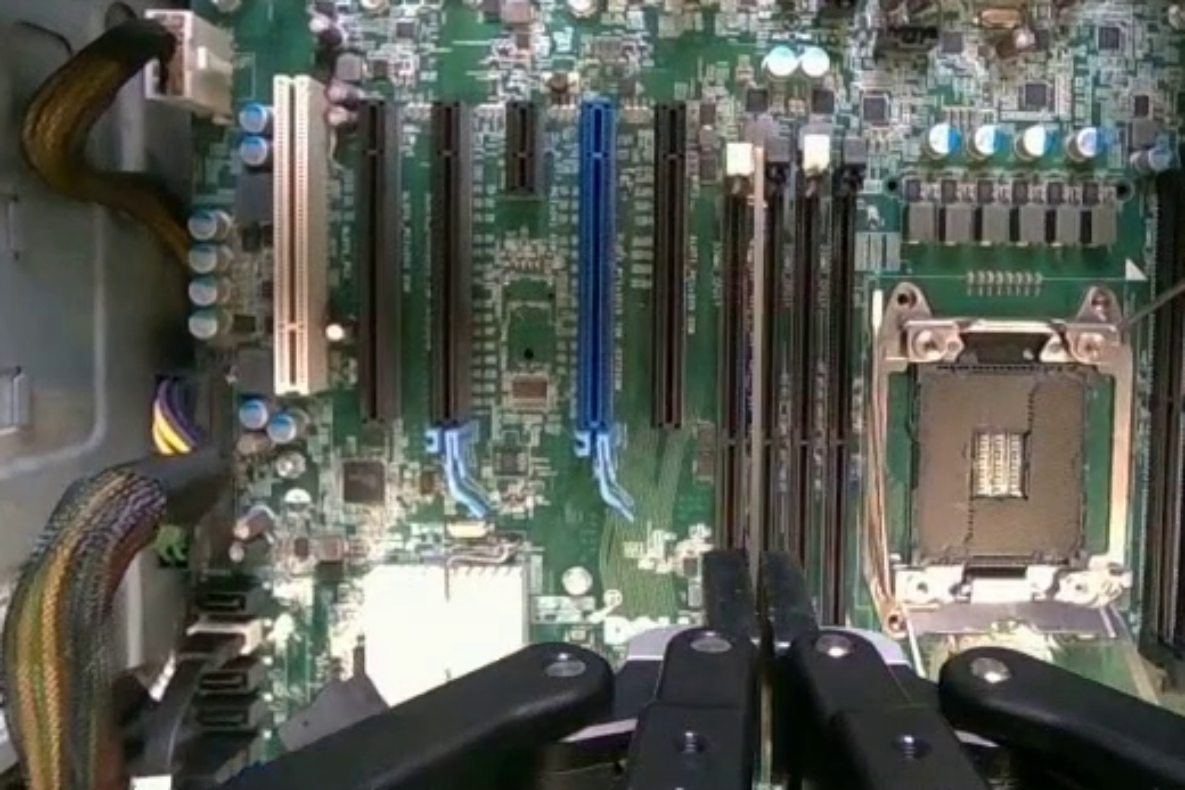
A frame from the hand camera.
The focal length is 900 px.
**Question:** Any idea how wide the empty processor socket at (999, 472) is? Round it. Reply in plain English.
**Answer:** Maybe 5 cm.

